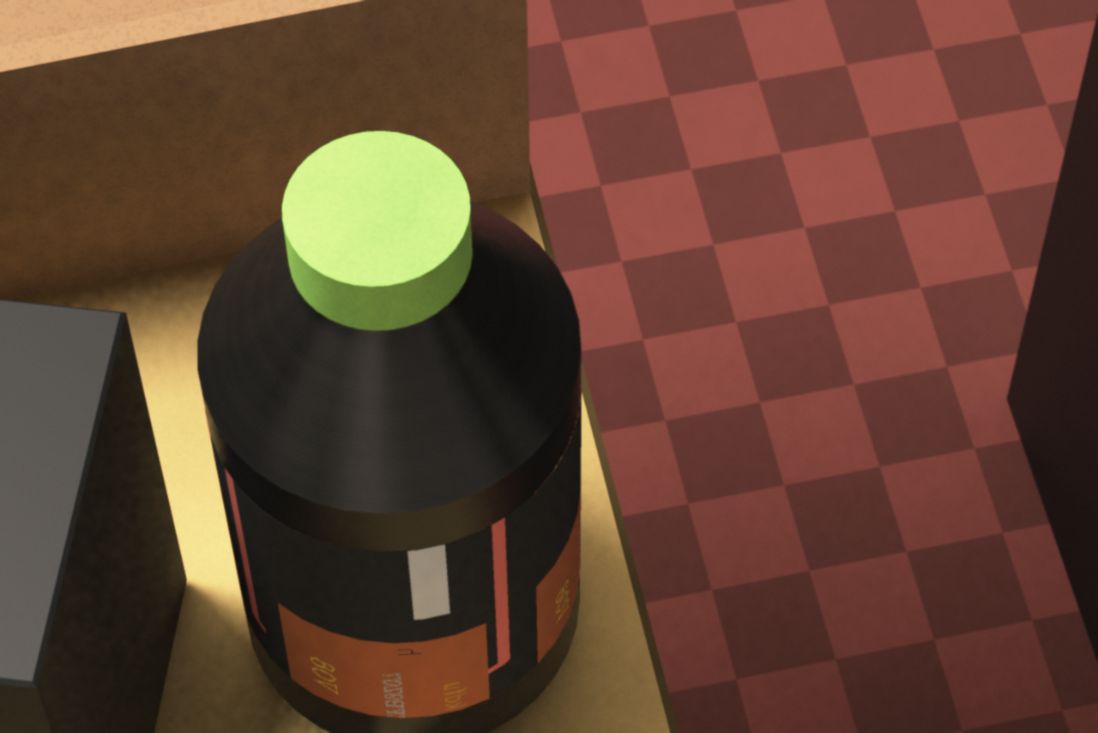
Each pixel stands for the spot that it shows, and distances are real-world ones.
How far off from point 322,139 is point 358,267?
0.14 meters

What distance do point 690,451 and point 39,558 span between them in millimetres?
1165

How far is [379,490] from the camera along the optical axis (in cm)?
50.5

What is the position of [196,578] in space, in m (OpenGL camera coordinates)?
(-0.070, -0.042, -0.606)

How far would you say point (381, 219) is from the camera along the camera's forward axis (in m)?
0.49

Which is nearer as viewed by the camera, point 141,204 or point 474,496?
point 474,496

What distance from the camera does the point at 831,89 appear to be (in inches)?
69.93

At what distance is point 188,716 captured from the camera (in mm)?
591

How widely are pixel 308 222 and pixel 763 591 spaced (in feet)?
3.73

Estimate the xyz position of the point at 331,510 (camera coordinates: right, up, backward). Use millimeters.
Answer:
(-36, -24, -508)

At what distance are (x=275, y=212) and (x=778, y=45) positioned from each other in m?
1.18

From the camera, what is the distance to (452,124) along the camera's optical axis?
24.71 inches

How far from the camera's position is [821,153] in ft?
5.75

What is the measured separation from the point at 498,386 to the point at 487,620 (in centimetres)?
6.0

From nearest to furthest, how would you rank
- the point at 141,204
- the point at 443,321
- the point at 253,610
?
the point at 443,321 → the point at 253,610 → the point at 141,204

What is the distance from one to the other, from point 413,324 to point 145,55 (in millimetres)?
120

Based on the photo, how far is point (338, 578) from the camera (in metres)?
0.53

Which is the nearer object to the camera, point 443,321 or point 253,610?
point 443,321

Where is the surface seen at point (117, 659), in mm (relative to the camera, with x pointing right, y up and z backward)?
(-77, -52, -546)

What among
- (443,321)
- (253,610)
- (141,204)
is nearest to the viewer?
(443,321)

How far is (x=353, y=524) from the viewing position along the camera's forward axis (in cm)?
51.1

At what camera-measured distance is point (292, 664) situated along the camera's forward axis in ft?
1.88
